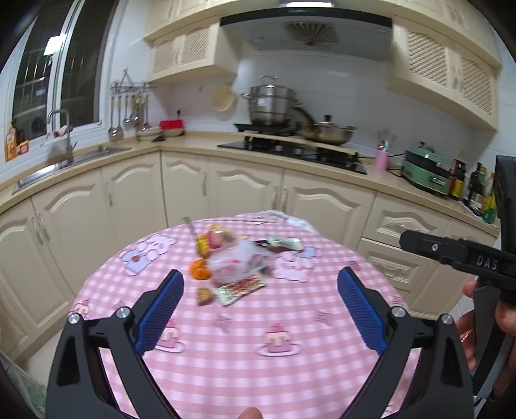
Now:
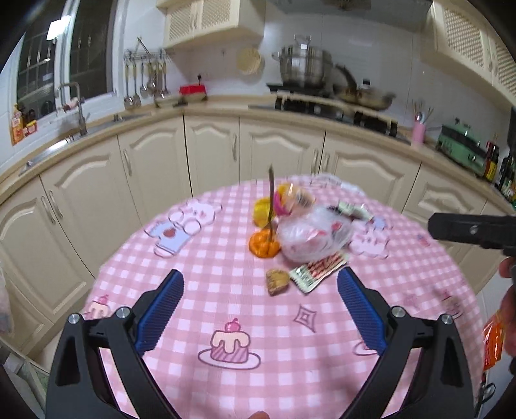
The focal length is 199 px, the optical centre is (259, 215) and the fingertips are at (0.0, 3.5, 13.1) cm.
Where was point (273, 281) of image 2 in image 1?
[199, 295]
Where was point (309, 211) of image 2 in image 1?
[234, 245]
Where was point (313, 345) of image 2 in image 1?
[224, 342]
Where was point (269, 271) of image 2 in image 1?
[198, 288]
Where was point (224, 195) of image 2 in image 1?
[180, 231]
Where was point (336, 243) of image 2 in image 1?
[252, 270]
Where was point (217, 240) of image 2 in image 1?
[168, 266]
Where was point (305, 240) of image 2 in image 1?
[224, 267]
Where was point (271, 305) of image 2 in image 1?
[198, 312]
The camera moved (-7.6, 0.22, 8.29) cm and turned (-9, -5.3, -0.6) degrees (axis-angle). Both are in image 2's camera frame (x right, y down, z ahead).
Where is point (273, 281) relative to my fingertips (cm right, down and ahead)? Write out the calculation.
In image 1: (199, 295)
Lens distortion: too large to triangulate
Depth by eye ≈ 20.1 cm
Right of the camera ≈ 1.4 cm
Down from the camera ≈ 6.9 cm
From the fingertips = (right, down, depth) - fingertips = (1.4, 6.9, 20.1) - (0.0, 3.5, 13.1) = (1.4, 3.4, 7.0) cm
Between the fingers? no
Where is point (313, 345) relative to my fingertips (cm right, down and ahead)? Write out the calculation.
In image 1: (224, 342)
Lens distortion: too large to triangulate
Depth by eye ≈ 15.4 cm
Right of the camera ≈ 5.0 cm
Down from the camera ≈ 12.2 cm
From the fingertips = (right, down, depth) - fingertips = (5.0, 12.2, 15.4) - (0.0, 3.5, 13.1) = (5.0, 8.7, 2.3) cm
Between the fingers? no
